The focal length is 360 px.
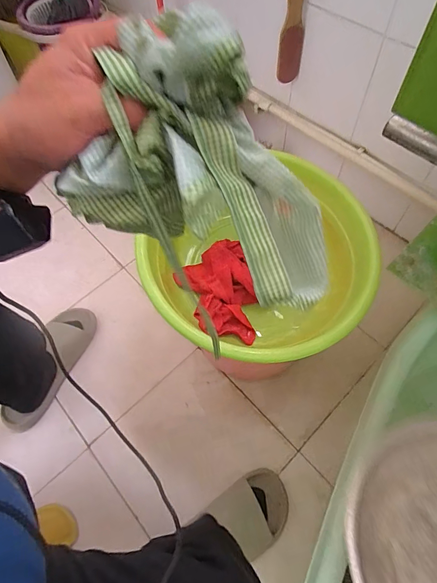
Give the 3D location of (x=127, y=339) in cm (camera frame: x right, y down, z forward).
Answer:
(-21.9, 11.2, 88.1)

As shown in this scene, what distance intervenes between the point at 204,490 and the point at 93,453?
9.42 inches

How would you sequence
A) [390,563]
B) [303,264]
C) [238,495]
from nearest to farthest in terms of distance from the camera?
[303,264] < [390,563] < [238,495]

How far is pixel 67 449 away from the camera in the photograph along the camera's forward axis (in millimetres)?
763

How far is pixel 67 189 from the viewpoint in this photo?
22.2cm

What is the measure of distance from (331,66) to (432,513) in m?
0.870

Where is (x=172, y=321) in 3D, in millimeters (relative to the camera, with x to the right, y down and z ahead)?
(-61, 39, 483)

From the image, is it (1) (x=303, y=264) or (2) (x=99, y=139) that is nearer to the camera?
(2) (x=99, y=139)

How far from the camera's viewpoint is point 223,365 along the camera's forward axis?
80.9cm

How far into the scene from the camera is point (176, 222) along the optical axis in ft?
0.918

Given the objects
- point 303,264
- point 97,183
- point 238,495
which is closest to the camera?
point 97,183

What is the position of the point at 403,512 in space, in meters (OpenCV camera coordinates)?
(0.227, 0.269, 0.455)

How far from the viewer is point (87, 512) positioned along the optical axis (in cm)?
71.1

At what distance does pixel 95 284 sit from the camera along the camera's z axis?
967 millimetres

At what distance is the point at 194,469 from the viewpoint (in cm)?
73.2

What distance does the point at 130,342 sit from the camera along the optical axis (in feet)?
2.873

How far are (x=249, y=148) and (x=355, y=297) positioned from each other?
14.16 inches

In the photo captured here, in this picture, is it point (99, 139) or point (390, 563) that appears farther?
point (390, 563)

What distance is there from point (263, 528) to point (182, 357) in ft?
1.177

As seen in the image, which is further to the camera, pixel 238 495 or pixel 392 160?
pixel 392 160

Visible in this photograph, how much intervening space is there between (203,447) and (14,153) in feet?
2.196

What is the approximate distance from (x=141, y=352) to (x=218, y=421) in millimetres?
236

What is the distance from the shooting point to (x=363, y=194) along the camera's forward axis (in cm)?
95.1
